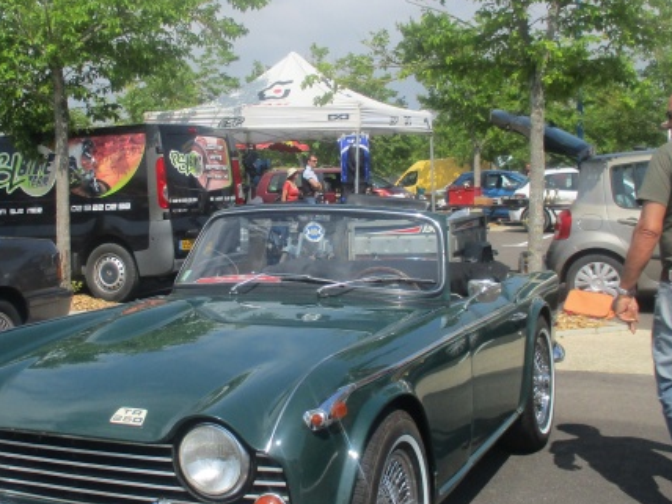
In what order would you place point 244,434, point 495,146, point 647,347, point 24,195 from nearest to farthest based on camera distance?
point 244,434 < point 647,347 < point 24,195 < point 495,146

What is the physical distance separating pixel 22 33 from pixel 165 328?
8257mm

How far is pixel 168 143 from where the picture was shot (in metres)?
11.9

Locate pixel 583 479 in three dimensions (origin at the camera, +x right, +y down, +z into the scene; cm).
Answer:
(123, 114, 511)

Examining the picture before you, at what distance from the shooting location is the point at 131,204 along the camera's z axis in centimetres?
1190

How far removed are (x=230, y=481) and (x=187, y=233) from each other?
366 inches

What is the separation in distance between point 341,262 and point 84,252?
8227 millimetres

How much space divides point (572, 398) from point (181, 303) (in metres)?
3.59

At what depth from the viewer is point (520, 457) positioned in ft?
18.1

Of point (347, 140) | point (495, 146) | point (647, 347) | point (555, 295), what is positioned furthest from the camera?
point (495, 146)

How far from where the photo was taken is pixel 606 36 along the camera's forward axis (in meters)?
10.2

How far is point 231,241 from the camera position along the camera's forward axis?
4977mm

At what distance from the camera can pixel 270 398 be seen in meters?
3.06

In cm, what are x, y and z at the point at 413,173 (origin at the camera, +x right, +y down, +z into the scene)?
(313, -318, 4100)

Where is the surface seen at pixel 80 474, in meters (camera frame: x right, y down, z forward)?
(-0.80, 0.70, 3.09)

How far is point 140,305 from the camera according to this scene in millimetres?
4670

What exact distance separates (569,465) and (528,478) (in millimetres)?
358

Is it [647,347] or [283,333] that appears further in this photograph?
[647,347]

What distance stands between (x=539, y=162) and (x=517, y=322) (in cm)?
599

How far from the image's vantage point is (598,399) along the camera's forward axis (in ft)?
23.2

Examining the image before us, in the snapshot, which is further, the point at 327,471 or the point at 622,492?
the point at 622,492

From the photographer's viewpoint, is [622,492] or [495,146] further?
[495,146]

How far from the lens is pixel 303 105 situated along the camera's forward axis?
61.4 ft
